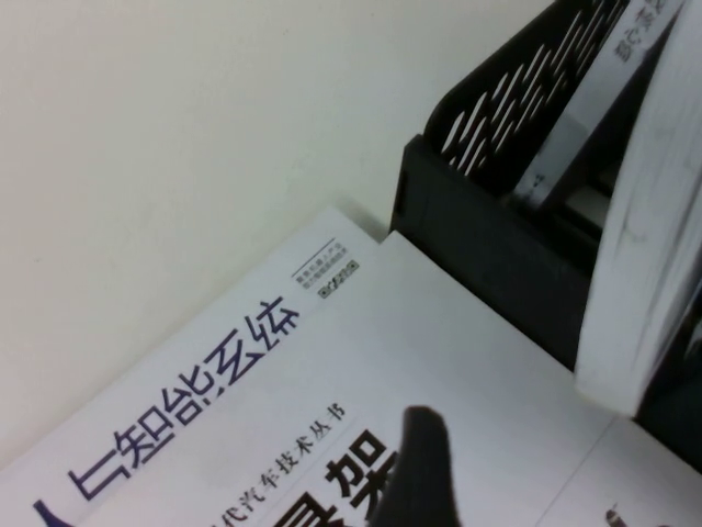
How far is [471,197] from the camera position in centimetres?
20.9

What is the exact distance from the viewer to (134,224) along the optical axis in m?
0.300

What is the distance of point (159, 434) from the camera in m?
0.230

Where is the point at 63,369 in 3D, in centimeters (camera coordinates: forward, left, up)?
(26.6, 11.3, -3.6)

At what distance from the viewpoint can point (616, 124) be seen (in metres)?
0.244

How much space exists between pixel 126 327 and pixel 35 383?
3.9 centimetres

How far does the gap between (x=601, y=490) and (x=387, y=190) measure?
16.2 cm

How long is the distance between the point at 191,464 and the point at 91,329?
0.293 ft

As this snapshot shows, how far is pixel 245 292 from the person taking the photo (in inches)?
10.27

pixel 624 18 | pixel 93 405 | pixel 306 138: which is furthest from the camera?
pixel 306 138

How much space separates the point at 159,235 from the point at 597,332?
0.660 ft

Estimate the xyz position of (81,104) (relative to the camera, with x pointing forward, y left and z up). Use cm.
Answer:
(33.2, 13.2, 8.5)

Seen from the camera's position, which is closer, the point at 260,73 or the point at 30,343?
the point at 30,343

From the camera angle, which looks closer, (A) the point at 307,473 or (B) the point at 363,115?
(A) the point at 307,473

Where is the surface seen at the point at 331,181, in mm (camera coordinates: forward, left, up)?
(318, 8, 46)

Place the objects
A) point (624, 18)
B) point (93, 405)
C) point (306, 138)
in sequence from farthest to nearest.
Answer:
point (306, 138)
point (93, 405)
point (624, 18)

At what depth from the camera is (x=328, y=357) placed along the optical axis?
235 millimetres

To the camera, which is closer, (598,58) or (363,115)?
(598,58)

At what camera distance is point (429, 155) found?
21.6cm

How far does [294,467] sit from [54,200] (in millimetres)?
175

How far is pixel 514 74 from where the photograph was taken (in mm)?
244

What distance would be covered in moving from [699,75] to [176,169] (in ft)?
0.809

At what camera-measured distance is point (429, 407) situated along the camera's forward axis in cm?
22.7
